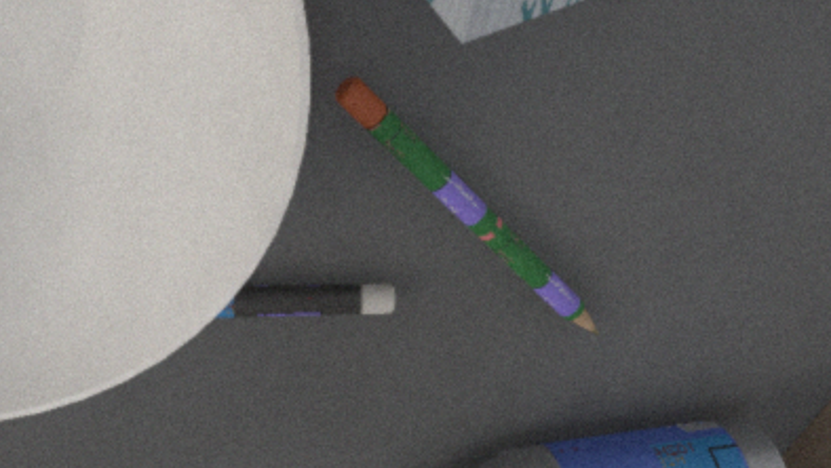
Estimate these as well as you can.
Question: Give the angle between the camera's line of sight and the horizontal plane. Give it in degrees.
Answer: 56

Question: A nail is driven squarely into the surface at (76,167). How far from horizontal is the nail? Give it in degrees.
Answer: 47

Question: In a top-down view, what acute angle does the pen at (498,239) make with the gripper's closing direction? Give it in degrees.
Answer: 47

